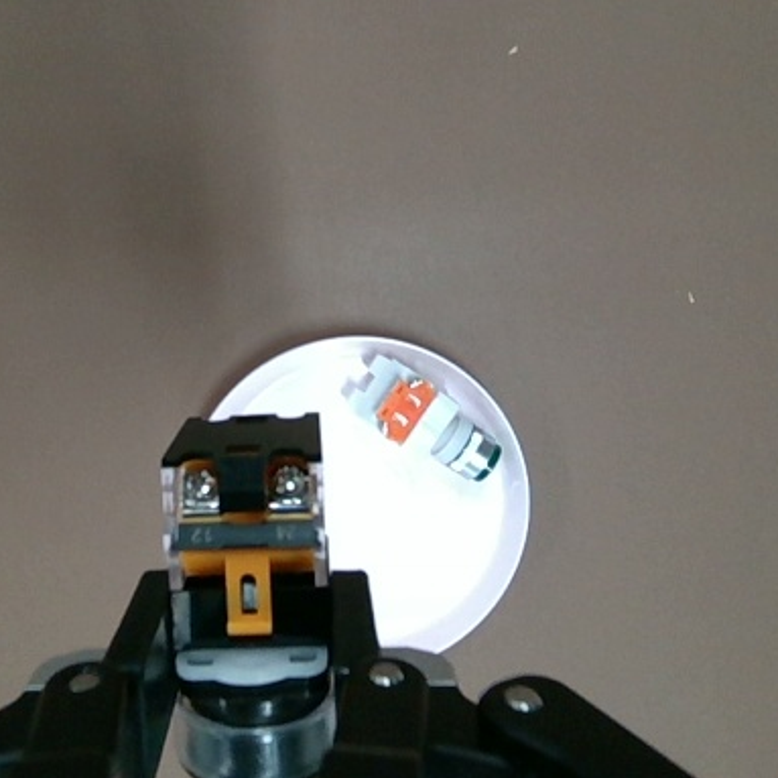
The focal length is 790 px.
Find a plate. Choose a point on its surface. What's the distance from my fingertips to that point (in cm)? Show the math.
Where the fingertips would meet: at (253, 612), depth ≈ 16.4 cm
Plate: at (437, 537), depth ≈ 43.0 cm
Forward = object depth - fingertip depth = 43.0 - 16.4 = 26.6 cm
Right of the fingertips ≈ 8.3 cm
Down from the fingertips ≈ 5.6 cm
Distance = √(forward² + right² + down²) = √(26.6² + 8.3² + 5.6²) = 28.4 cm
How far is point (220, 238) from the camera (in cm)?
42.2
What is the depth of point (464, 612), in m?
0.43
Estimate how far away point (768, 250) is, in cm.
42.8
